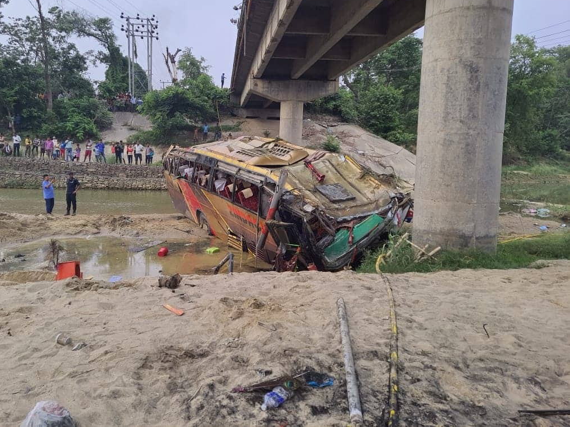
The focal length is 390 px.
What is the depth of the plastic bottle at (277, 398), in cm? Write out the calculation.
Endpoints: (261, 408), (289, 391)
Physical size ≈ 25.2 cm
Apparent size = sqrt((289 - 261)^2 + (408 - 391)^2) = 33 px
Depth = focal length * physical size / apparent size = 390 * 25.2 / 33 = 297.8 cm
